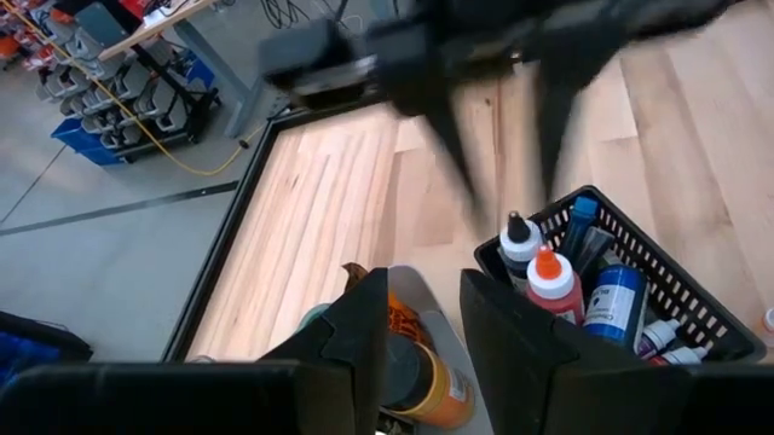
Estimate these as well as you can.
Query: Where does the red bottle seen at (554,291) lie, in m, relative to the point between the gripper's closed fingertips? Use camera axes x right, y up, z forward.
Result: (0.092, -0.025, 0.134)
